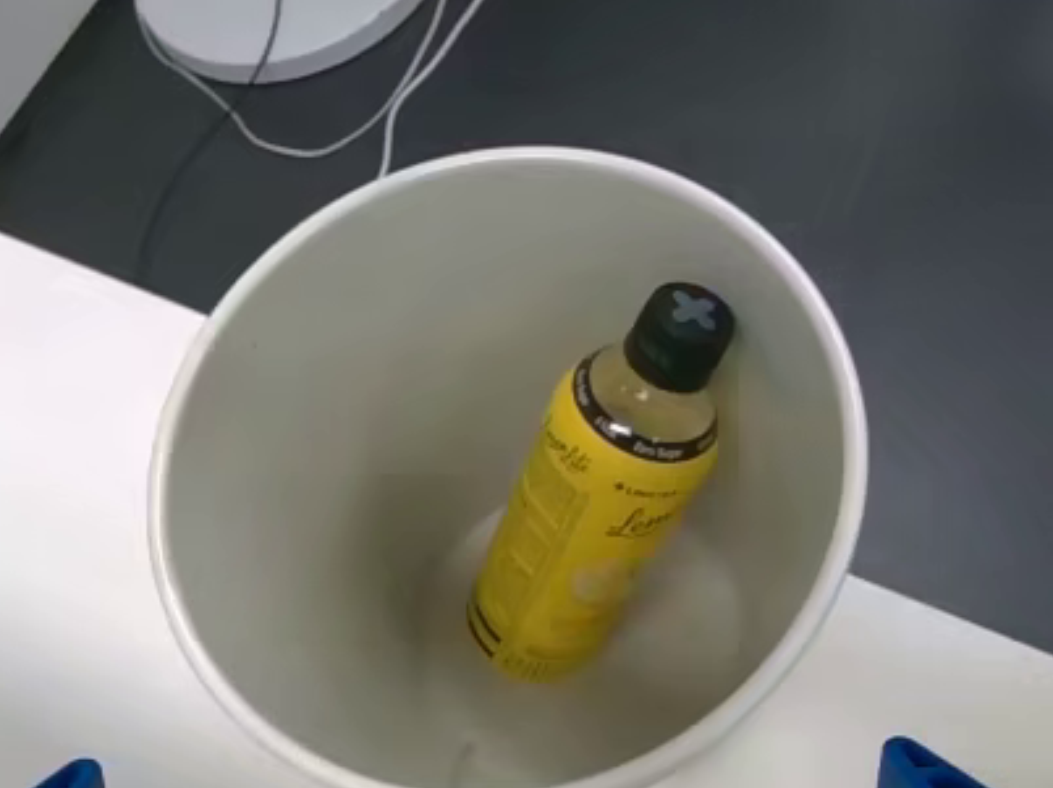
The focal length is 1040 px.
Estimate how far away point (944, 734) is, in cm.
45.1
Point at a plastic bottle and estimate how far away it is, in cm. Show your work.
Position in the image: (593, 498)
Endpoints: (532, 449), (682, 512)
Apparent span = √((682 − 532)² + (512 − 449)²) = 163 px
True span ≈ 5.9 cm
Depth = focal length × true span ÷ apparent span = 1040 × 5.9 ÷ 163 = 37.6 cm
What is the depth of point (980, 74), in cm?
141.2
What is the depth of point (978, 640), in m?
0.463
